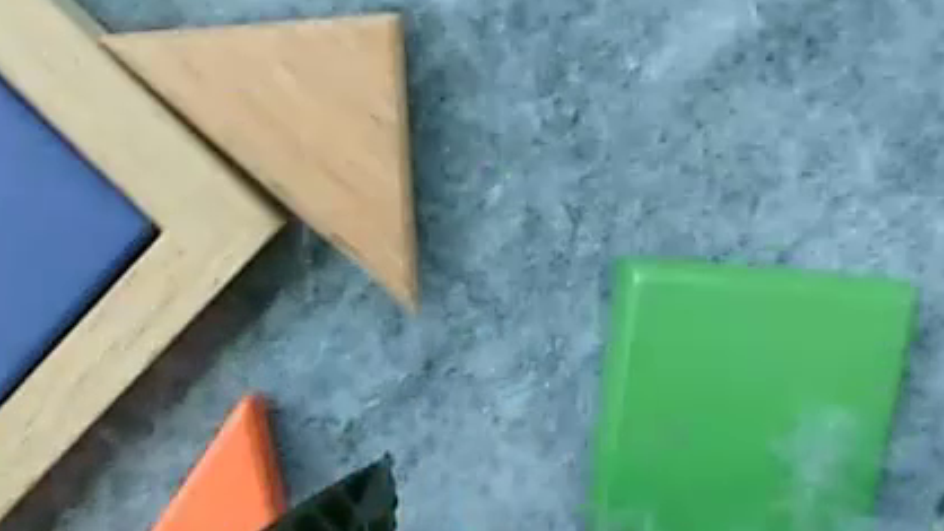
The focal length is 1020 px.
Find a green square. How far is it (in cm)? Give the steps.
Pixel: (748, 405)
Edge pixels: (601, 393), (893, 423)
Size in the image = √((893 − 601)² + (423 − 393)²) = 294 px
Actual size ≈ 3.5 cm
Depth = focal length × actual size / size in the image = 1020 × 3.5 / 294 = 12.1 cm
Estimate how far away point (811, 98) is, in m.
0.116
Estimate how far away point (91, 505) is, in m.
0.135
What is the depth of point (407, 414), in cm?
12.9
